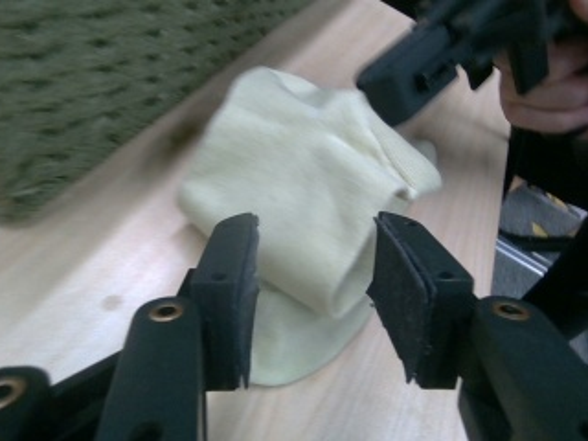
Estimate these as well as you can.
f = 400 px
depth reading for pixel (116, 168) (mm): 180
distance camera to pixel (144, 271) (mm): 157
viewer distance to pixel (114, 333) (mm): 141
depth at pixel (386, 164) (mm): 141
